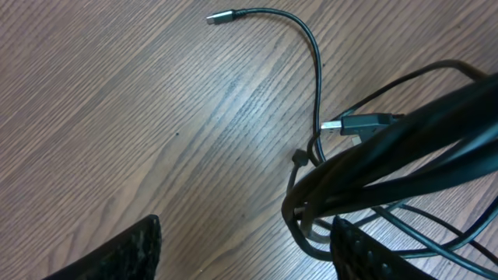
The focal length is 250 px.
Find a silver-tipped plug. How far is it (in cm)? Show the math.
Pixel: (222, 16)
Opposite edges: (206, 20), (234, 15)
Size in pixels = √((234 − 206)² + (20 − 15)²) = 28 px
Real size ≈ 3.1 cm
Distance from the camera = focal length × real size ÷ size in pixels = 250 × 3.1 ÷ 28 = 27.7 cm
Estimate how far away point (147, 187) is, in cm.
26.9
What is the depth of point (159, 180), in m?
0.270
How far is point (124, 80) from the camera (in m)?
0.273
